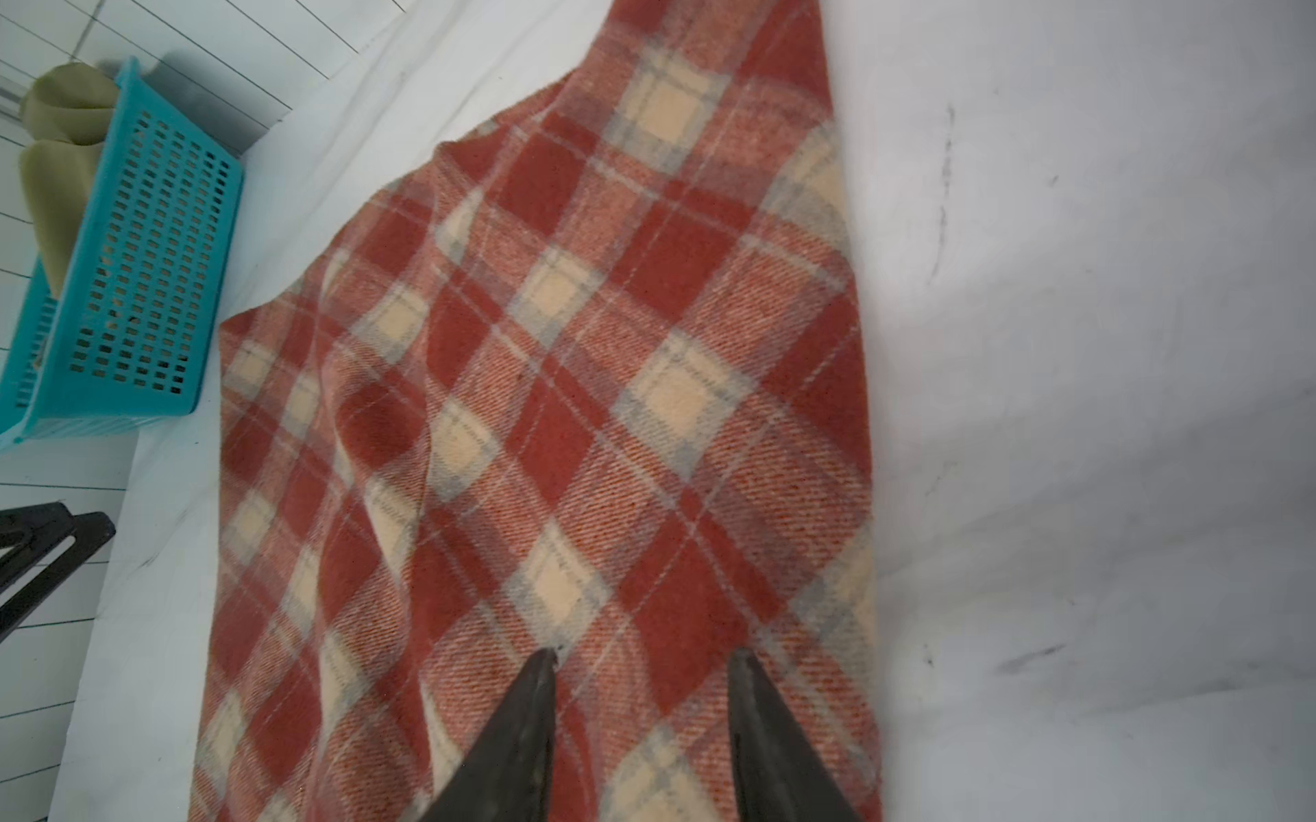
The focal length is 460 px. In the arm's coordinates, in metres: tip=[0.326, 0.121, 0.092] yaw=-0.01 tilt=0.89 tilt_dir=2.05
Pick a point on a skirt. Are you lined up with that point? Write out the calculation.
Skirt: at (568, 428)
Spot straight below the gripper: (739, 634)
Offset right in the image ~ -0.071 m
Offset up in the image ~ 0.070 m
Image right, in the arm's axes = (cos(yaw), sin(yaw)) = (cos(-0.01), sin(-0.01)) = (1.000, -0.010)
Image up, in the arm's axes = (-sin(yaw), cos(yaw)) = (0.010, 1.000)
Move = offset right * image right + offset up * image up = -0.071 * (1.000, -0.010) + 0.070 * (0.010, 1.000) = (-0.070, 0.071) m
New position = tip + move = (0.326, 0.121) + (-0.070, 0.071) = (0.256, 0.192) m
Distance to move = sqrt((-0.070)**2 + 0.071**2) = 0.100 m
Lined up (within 0.02 m)? 0.100 >= 0.02, so no
